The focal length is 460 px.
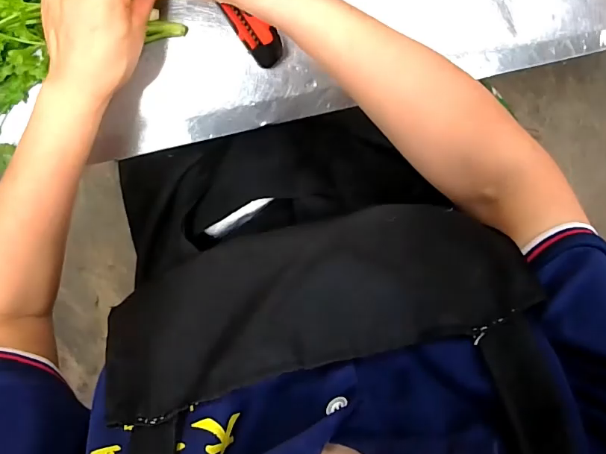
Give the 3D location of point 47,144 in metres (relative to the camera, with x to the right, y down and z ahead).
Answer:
(-0.174, -0.054, 0.277)

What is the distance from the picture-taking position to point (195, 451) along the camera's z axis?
0.618 feet

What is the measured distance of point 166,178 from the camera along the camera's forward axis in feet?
1.55

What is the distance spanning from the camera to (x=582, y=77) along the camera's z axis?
3.724 ft

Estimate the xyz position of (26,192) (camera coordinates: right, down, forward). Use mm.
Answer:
(-188, -19, 274)

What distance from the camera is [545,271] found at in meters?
0.22

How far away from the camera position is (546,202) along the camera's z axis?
0.802ft

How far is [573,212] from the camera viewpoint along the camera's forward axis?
0.24 meters

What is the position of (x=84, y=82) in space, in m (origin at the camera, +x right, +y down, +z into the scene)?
(-0.149, -0.099, 0.280)

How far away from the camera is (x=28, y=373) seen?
0.809 ft

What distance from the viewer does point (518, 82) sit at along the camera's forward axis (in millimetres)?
1119

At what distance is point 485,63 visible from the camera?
0.39 m
